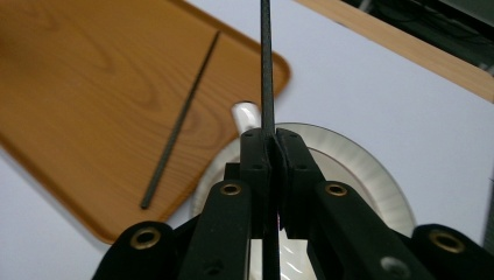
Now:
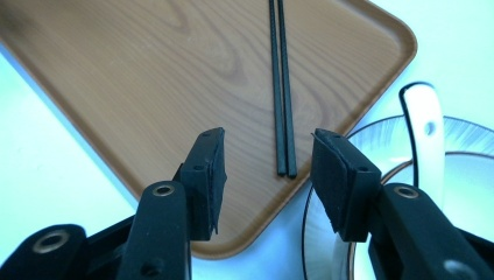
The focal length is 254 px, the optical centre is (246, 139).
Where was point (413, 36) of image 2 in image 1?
[289, 67]
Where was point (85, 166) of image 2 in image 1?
[18, 186]
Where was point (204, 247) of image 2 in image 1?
hidden
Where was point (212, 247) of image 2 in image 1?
hidden
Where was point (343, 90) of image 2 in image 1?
hidden
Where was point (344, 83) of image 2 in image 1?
hidden
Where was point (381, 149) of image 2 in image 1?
hidden
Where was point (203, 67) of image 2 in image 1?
[125, 99]
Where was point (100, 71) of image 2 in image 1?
[34, 107]
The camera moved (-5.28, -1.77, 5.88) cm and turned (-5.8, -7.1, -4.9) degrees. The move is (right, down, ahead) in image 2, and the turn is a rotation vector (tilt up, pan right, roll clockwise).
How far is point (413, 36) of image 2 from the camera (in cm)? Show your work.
Same point in image 1: (289, 67)
Lens distortion: small
Corrected for the turn = (289, 67) rotated by (5.8, 7.1, 4.9) degrees = (332, 41)
Shift in x = 332 - 413 = -81 px
Pixels from centre = 332 - 246 = 86 px
Depth = (focal length * move right - pixels from centre * move ahead) / shift = (254 * (-5.28) - 86 * 5.88) / (-81) = (-1341.12 - 505.68) / (-81) = -1846.8 / (-81) = 22.8 cm
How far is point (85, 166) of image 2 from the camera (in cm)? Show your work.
Same point in image 1: (18, 186)
Lens distortion: small
Corrected for the turn = (18, 186) rotated by (5.8, 7.1, 4.9) degrees = (69, 140)
Shift in y = 140 - 166 = -26 px
Pixels from centre = 140 - 139 = 1 px
Depth = (focal length * move down - pixels from centre * move ahead) / shift = (254 * (-1.77) - 1 * 5.88) / (-26) = (-449.58 - 5.88) / (-26) = -455.46 / (-26) = 17.5 cm
